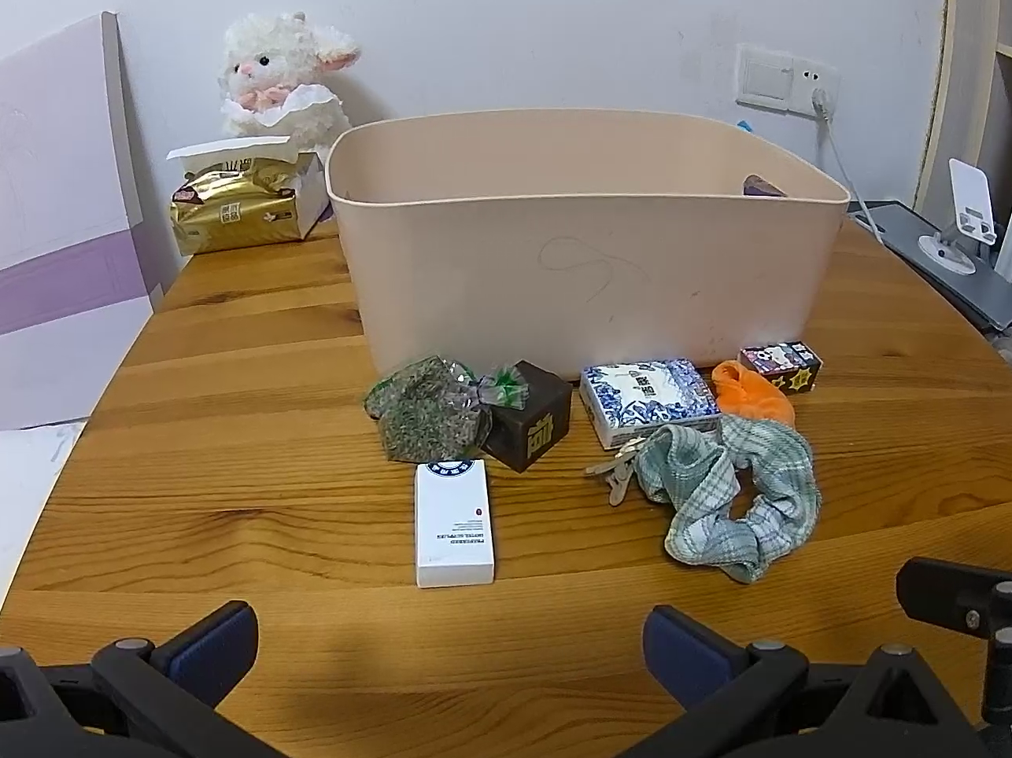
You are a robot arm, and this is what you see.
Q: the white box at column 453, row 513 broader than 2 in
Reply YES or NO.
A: NO
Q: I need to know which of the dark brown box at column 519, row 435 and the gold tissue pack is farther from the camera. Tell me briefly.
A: The gold tissue pack is the farther one.
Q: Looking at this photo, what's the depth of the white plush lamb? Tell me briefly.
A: The camera is 18.5 in from the white plush lamb.
